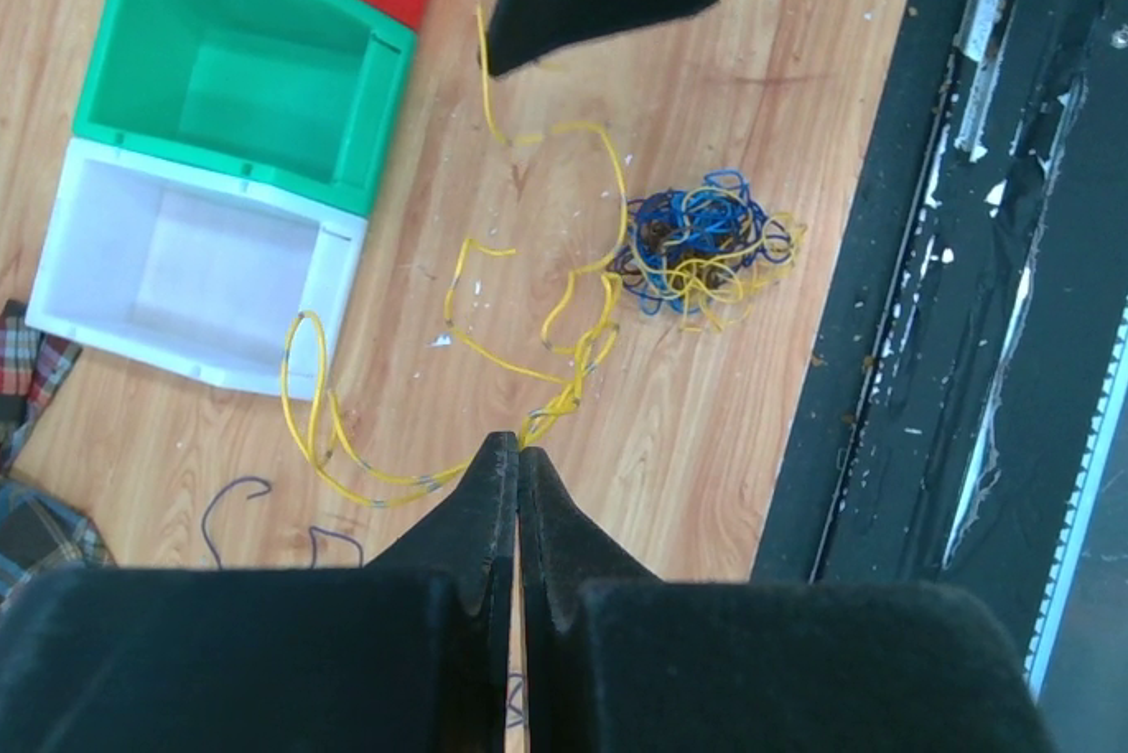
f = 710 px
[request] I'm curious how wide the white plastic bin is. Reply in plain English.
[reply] Roughly 11.8 centimeters.
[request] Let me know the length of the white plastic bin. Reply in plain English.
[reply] Roughly 18.6 centimeters.
